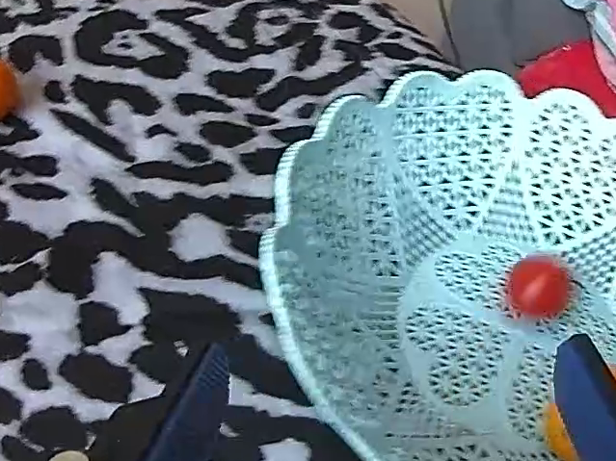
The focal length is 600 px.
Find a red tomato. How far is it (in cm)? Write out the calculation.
Location: (539, 288)
Edge pixels: (504, 287), (572, 287)
Size in pixels = 572 - 504 = 68 px
Real size ≈ 2.8 cm
Distance = focal length * real size / size in pixels = 600 * 2.8 / 68 = 24.7 cm
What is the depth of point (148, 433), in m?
0.079
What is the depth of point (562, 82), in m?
1.179
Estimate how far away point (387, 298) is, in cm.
24.1
